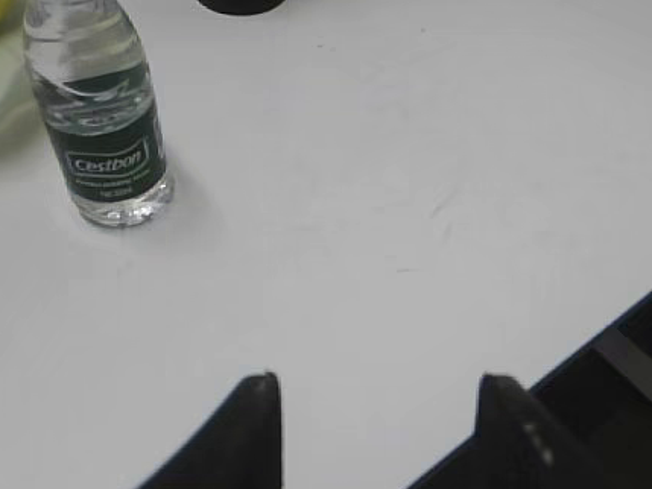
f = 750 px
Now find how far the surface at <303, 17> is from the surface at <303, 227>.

About 21.2 cm, straight-line.

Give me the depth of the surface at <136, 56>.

I'd say 37.5 cm.

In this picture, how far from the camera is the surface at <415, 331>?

About 40.3 cm.

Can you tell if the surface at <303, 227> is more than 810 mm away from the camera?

no

